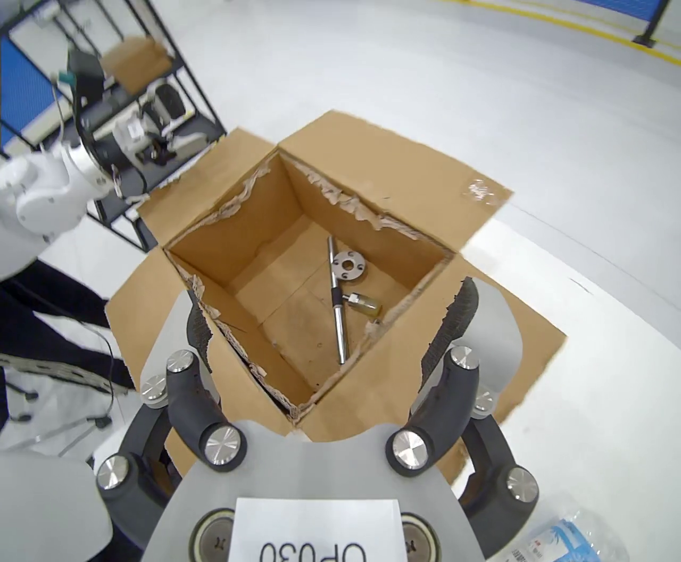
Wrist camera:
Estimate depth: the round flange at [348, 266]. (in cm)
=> Close to 44.8cm.
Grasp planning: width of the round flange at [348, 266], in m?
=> Maybe 0.056m.
